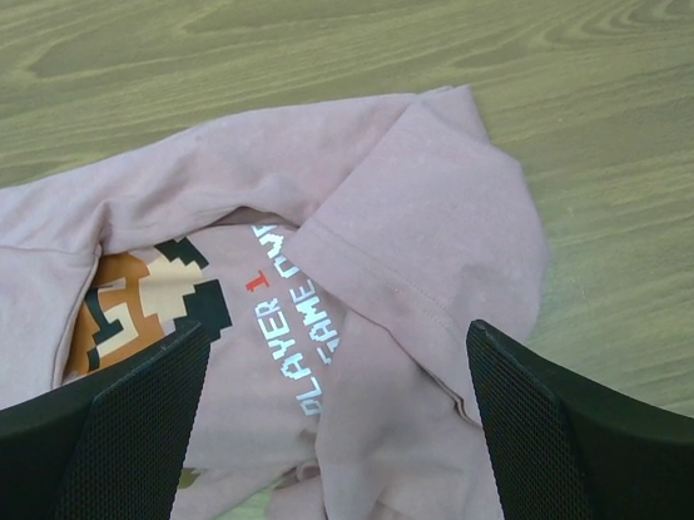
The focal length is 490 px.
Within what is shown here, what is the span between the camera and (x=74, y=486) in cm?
8.1

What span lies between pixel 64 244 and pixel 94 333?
54mm

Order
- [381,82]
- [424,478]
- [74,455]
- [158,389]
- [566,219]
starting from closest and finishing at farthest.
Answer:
1. [74,455]
2. [158,389]
3. [424,478]
4. [566,219]
5. [381,82]

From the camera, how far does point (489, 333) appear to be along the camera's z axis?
0.13m

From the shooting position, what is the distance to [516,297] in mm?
229

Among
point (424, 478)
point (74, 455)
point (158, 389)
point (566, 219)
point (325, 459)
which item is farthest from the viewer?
point (566, 219)

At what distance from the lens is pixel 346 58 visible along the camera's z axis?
30.5cm

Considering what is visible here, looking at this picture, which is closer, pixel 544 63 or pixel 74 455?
pixel 74 455

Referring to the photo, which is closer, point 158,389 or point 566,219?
point 158,389

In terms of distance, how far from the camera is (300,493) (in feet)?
0.76

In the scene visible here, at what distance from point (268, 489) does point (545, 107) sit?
267 mm

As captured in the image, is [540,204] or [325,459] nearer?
[325,459]

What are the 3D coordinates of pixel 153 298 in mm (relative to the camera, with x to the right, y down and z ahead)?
(-103, 21, 262)

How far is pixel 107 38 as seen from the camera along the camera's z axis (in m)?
0.32

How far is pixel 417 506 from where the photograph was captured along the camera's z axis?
0.25 m

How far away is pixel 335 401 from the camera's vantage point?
22.1 cm

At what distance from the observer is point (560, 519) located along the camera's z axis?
0.08 metres

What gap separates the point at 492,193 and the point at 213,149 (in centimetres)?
16.1

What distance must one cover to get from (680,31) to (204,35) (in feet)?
0.95

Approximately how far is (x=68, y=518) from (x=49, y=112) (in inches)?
12.27

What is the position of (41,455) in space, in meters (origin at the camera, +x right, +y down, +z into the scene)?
(-0.046, 0.029, 0.073)

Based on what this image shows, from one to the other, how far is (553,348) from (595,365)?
0.02m

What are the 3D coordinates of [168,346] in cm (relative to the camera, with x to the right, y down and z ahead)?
(-4.5, 2.2, 12.4)
